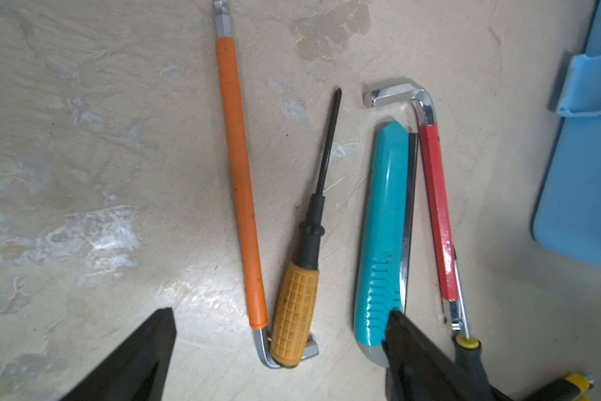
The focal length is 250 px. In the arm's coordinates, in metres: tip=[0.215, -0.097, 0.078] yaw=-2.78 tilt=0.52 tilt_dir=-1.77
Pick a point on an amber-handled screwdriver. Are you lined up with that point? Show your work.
Amber-handled screwdriver: at (296, 306)
Going straight down, the gripper lands at: (247, 271)
Offset right in the picture ≈ 0.026 m
Offset up in the picture ≈ -0.018 m
Picture right, in the arm's axes = (cos(yaw), sin(yaw)) = (cos(-2.78), sin(-2.78)) = (-0.935, -0.354)
Picture up, in the arm's axes = (-sin(yaw), cos(yaw)) = (0.354, -0.935)
Move = offset right · picture right + offset up · picture up = 0.026 · (-0.935, -0.354) + (-0.018) · (0.354, -0.935) = (-0.031, 0.008) m
Goal = tip + move = (0.215, -0.097) + (-0.031, 0.008) = (0.184, -0.089) m
Distance to move = √((-0.031)² + 0.008²) = 0.032 m
Lined up (within 0.02 m)? 0.032 ≥ 0.02, so no
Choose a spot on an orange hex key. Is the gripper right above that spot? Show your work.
Orange hex key: at (239, 181)
Going straight down, the gripper lands at: (247, 271)
Offset right in the picture ≈ -0.004 m
Offset up in the picture ≈ 0.049 m
Picture right, in the arm's axes = (cos(yaw), sin(yaw)) = (cos(-2.78), sin(-2.78)) = (-0.935, -0.354)
Picture up, in the arm's axes = (-sin(yaw), cos(yaw)) = (0.354, -0.935)
Move = offset right · picture right + offset up · picture up = -0.004 · (-0.935, -0.354) + 0.049 · (0.354, -0.935) = (0.021, -0.044) m
Goal = tip + move = (0.215, -0.097) + (0.021, -0.044) = (0.236, -0.141) m
Distance to move = √(0.021² + (-0.044)²) = 0.049 m
Lined up (within 0.02 m)? 0.049 ≥ 0.02, so no
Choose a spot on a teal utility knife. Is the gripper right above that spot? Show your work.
Teal utility knife: at (385, 228)
Going straight down, the gripper lands at: (247, 271)
Offset right in the picture ≈ 0.092 m
Offset up in the picture ≈ 0.019 m
Picture right, in the arm's axes = (cos(yaw), sin(yaw)) = (cos(-2.78), sin(-2.78)) = (-0.935, -0.354)
Picture up, in the arm's axes = (-sin(yaw), cos(yaw)) = (0.354, -0.935)
Move = offset right · picture right + offset up · picture up = 0.092 · (-0.935, -0.354) + 0.019 · (0.354, -0.935) = (-0.079, -0.050) m
Goal = tip + move = (0.215, -0.097) + (-0.079, -0.050) = (0.136, -0.147) m
Distance to move = √((-0.079)² + (-0.050)²) = 0.093 m
Lined up (within 0.02 m)? 0.093 ≥ 0.02, so no
